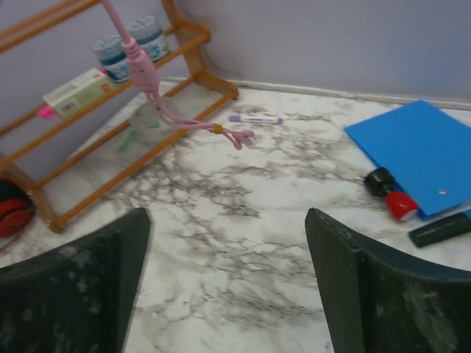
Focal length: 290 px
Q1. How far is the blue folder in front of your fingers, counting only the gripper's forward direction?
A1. Approximately 27 cm.

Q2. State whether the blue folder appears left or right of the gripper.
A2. Going by the photo, right.

